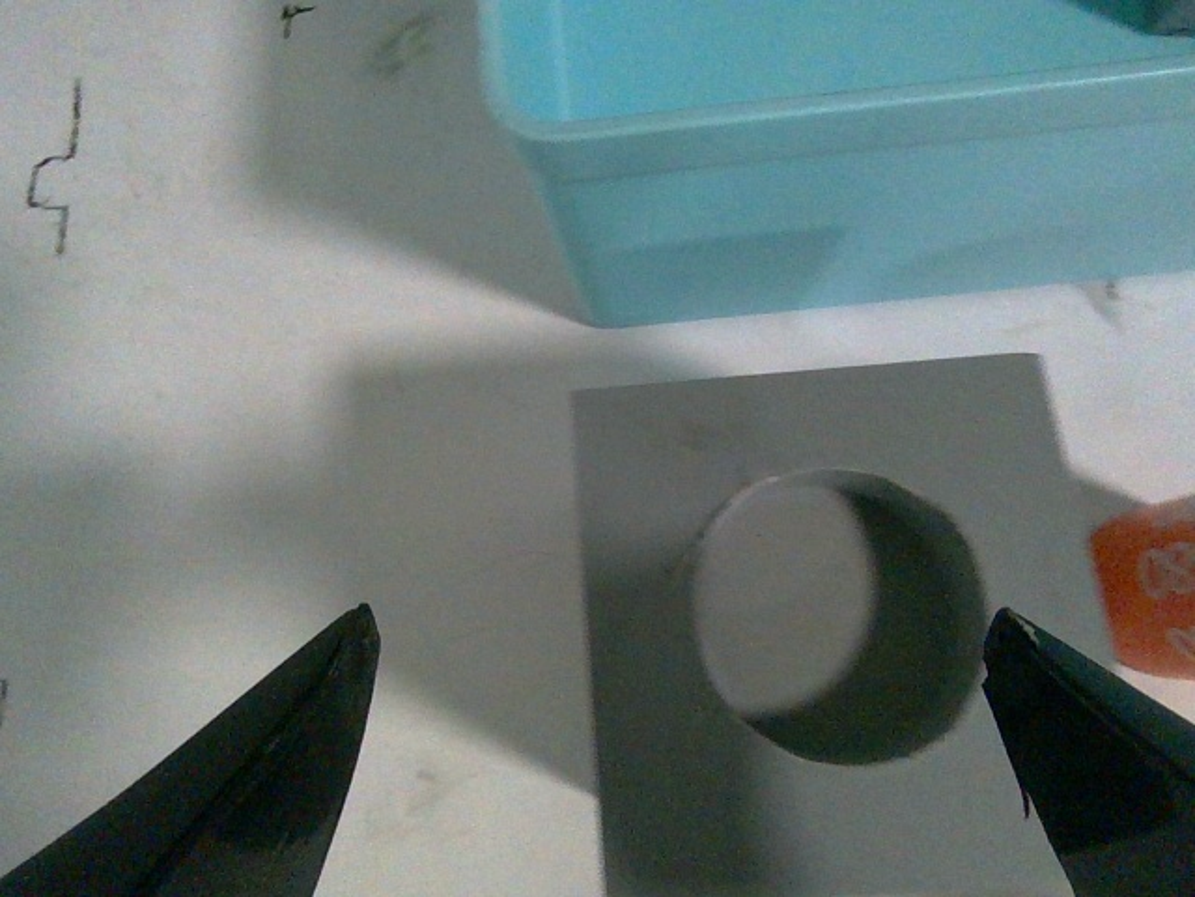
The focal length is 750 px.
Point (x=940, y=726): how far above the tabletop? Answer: Its height is 83 mm.
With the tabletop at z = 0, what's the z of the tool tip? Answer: The tips are 111 mm up.
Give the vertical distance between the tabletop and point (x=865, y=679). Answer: Its height is 76 mm.
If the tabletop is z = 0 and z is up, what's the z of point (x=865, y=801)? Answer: It's 84 mm up.
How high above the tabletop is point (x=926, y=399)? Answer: It's 84 mm up.
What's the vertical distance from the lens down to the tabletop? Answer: The camera is at 215 mm.
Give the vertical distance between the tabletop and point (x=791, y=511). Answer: Its height is 76 mm.
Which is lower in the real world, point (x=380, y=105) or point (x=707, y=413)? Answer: Point (x=380, y=105) is lower.
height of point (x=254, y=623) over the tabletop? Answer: It's 0 mm up.
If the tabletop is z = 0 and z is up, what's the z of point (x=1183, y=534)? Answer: It's 46 mm up.
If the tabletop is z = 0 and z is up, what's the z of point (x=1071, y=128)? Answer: Its height is 95 mm.
